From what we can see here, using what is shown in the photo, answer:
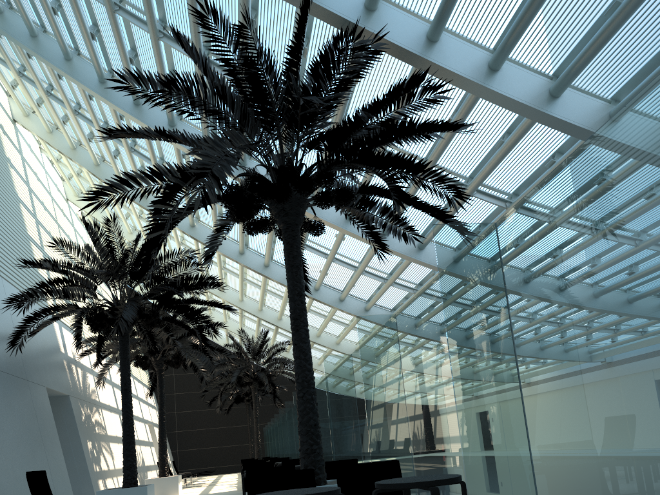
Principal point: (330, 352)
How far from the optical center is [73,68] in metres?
13.3

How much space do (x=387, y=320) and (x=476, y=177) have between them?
4904 mm

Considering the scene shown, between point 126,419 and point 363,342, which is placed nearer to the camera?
point 363,342

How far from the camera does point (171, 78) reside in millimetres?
5807

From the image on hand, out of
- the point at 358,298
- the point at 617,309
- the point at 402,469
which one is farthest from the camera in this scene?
the point at 358,298

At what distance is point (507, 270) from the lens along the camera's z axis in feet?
13.6

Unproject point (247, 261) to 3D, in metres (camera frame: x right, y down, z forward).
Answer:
(-2.85, -3.14, 19.47)

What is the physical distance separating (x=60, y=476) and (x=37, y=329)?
11.3 ft

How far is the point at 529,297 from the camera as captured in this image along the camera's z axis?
388cm

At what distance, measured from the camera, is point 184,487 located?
23.3 m

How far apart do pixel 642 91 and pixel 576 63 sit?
558cm

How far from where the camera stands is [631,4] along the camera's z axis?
638 cm

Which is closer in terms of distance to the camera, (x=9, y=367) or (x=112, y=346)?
(x=9, y=367)

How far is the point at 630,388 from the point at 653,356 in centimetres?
25

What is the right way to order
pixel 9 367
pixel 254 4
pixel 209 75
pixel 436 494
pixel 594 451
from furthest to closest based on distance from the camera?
1. pixel 9 367
2. pixel 254 4
3. pixel 209 75
4. pixel 436 494
5. pixel 594 451

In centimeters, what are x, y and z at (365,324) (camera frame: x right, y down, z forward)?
(44, -34, 697)

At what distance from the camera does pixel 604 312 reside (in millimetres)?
3110

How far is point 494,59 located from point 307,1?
274 cm

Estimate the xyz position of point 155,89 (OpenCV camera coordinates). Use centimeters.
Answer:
(-214, -320, 686)

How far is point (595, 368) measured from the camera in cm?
322

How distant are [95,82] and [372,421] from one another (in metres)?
11.5

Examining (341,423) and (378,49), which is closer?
(378,49)

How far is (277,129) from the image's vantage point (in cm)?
755
